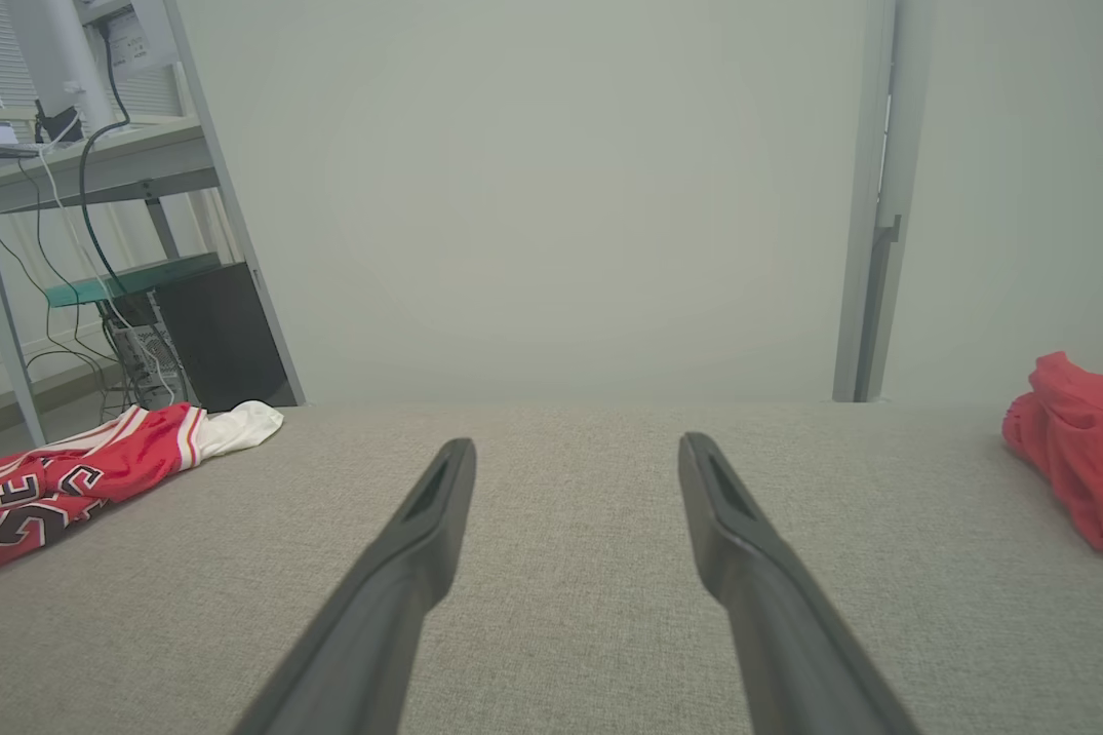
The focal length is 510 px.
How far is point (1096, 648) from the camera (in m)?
0.214
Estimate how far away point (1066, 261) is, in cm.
61.4
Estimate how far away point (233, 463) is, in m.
0.475
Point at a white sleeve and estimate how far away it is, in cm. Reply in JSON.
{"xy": [235, 430], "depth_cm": 52.1}
